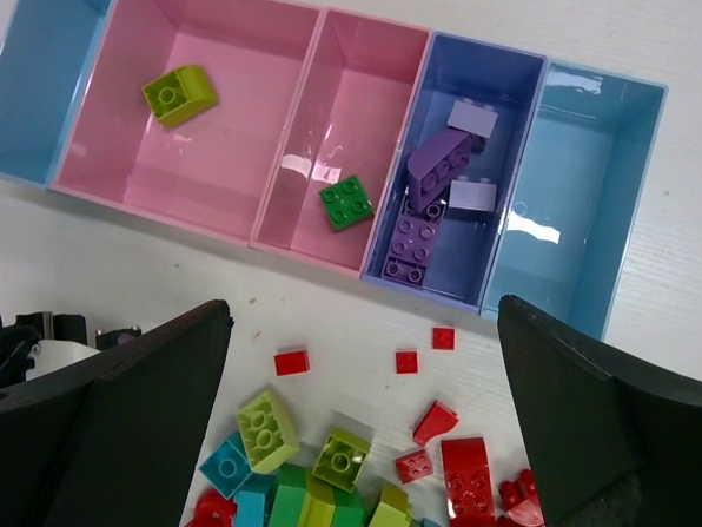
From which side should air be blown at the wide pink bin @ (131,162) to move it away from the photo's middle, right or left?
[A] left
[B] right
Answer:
B
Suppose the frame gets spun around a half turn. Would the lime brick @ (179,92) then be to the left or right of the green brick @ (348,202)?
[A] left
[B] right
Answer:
B
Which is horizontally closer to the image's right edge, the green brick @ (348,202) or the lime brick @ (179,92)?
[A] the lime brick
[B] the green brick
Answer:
B
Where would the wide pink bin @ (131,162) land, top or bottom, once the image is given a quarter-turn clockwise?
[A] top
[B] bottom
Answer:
A
